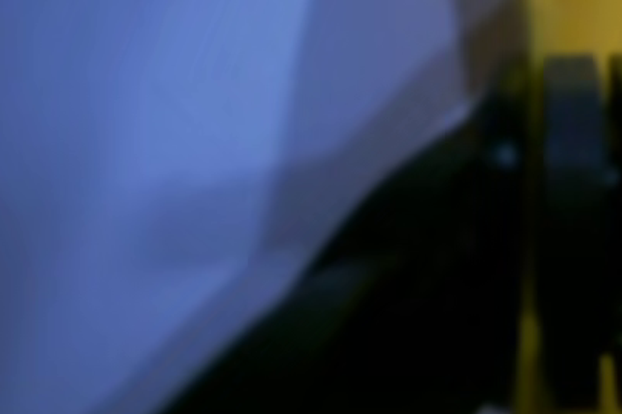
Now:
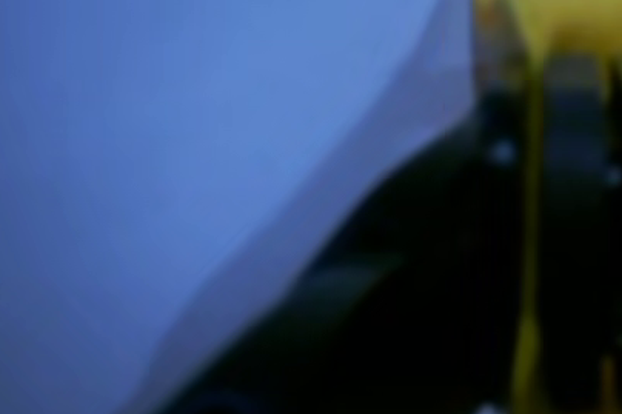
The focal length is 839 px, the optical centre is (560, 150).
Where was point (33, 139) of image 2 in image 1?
out of view
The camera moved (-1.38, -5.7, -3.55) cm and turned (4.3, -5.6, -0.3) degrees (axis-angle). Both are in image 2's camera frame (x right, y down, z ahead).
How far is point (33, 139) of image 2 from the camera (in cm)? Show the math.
Same point in image 1: out of view, so can't triangulate
Depth by eye ≈ 19.1 cm
